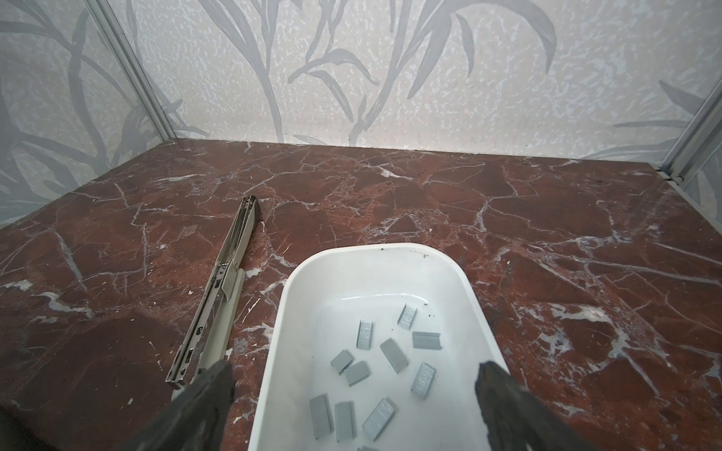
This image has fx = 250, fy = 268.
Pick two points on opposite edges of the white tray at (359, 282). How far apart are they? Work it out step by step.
Physical size ≈ 16.3 cm
Opposite edges: (270, 347), (498, 347)
Apparent size = 498 - 270 = 228 px
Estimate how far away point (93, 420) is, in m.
0.227
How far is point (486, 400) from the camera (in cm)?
8.6
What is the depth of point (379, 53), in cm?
50.4
